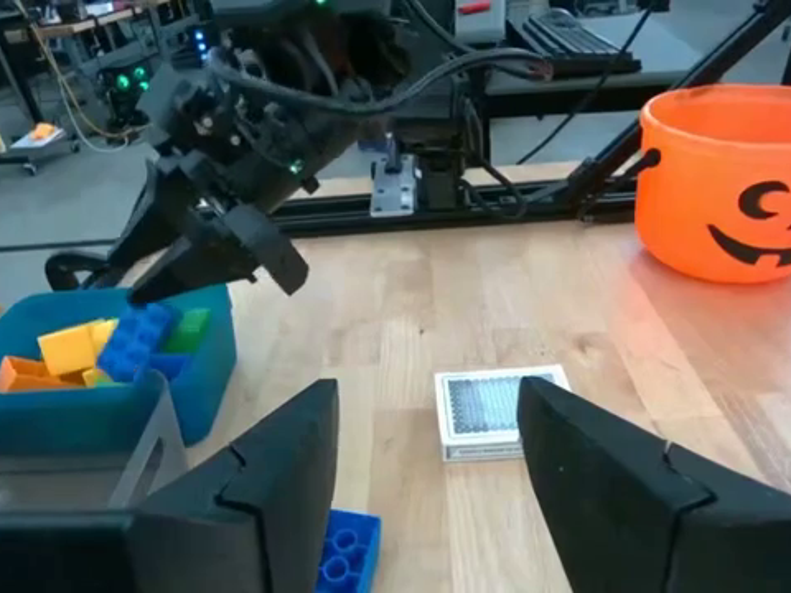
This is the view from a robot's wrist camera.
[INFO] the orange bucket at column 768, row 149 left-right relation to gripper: right
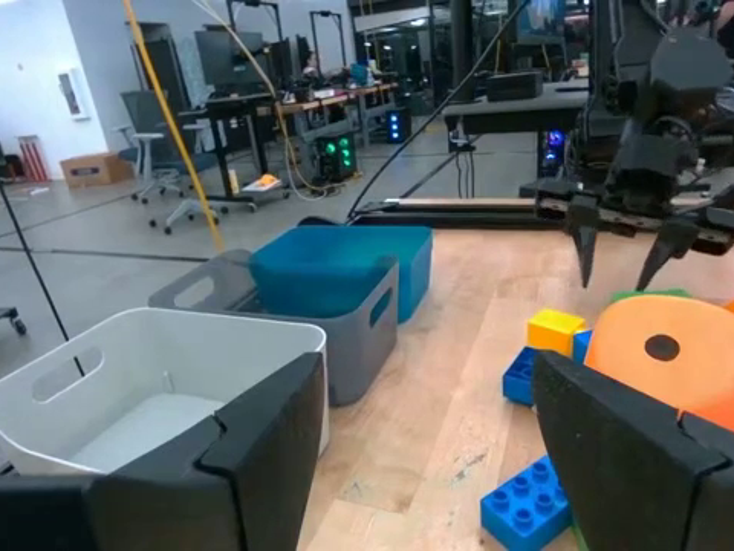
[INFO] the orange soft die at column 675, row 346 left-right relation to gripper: right
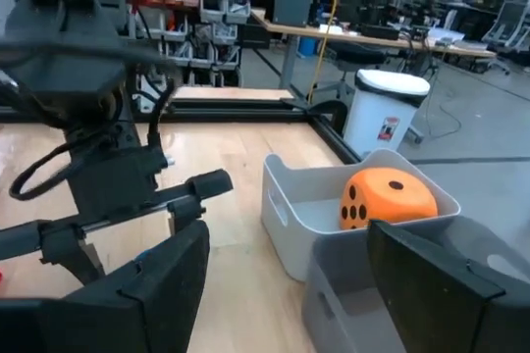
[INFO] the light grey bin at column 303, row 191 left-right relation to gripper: right
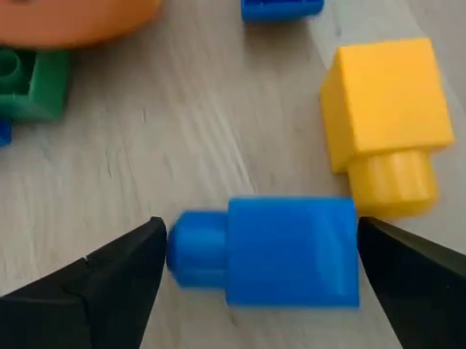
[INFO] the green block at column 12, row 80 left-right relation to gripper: left
